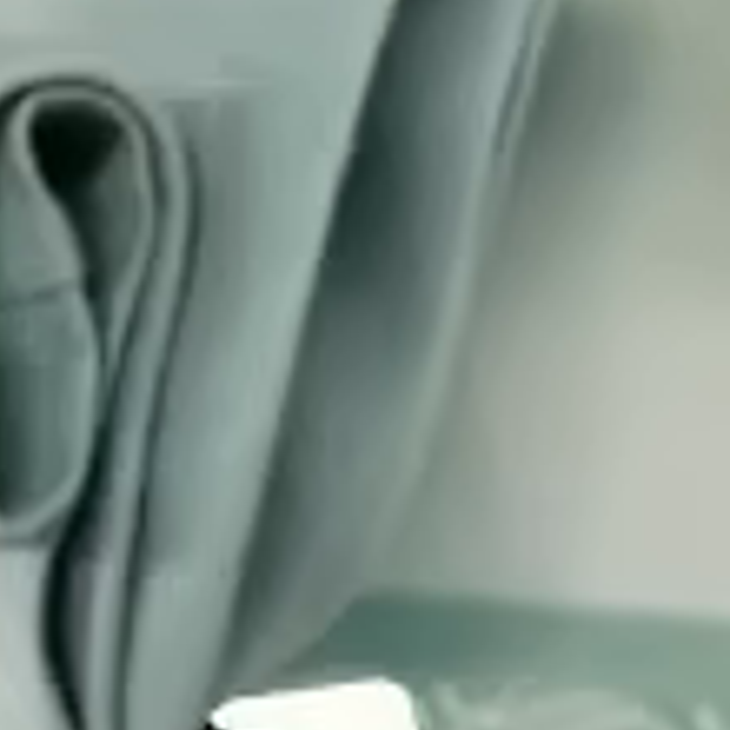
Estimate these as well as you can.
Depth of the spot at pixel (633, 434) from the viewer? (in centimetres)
18.6 cm

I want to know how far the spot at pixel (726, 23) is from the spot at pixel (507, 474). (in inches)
2.4 in

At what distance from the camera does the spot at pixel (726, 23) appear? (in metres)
0.161 m

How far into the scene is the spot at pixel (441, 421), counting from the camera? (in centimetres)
19.8 cm

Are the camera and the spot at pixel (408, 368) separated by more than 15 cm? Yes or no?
Yes

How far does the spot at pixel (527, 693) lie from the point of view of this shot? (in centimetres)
21.1 cm

